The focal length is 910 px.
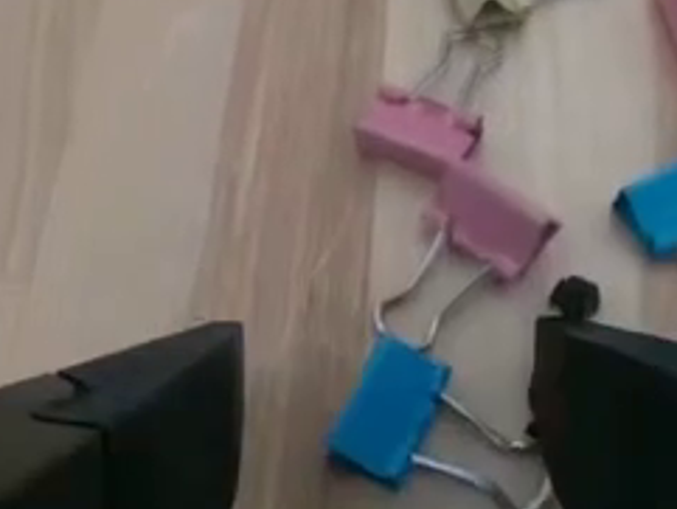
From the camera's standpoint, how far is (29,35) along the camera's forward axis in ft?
0.425

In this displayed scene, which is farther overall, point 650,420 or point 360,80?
point 360,80

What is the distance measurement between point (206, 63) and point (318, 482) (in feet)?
0.194

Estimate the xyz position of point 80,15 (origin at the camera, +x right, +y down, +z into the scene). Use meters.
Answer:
(-0.038, -0.035, 0.131)

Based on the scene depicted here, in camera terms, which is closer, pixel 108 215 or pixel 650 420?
pixel 650 420

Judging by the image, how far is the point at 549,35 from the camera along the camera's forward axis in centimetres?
12.5

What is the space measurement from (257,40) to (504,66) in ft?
0.113

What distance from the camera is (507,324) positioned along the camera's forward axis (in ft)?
0.357

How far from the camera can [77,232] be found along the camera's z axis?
0.116 metres

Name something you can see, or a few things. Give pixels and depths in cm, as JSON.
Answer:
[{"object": "blue binder clip", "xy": [386, 411], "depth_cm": 10.3}]

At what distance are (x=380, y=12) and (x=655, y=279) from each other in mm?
52

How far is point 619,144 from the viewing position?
4.63 inches

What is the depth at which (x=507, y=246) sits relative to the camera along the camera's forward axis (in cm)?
11.1

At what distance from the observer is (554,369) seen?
100 mm

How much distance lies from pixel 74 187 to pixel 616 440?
7.4 centimetres

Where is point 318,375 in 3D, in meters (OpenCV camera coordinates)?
(-0.002, 0.014, 0.107)

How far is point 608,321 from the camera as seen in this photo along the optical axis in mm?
108
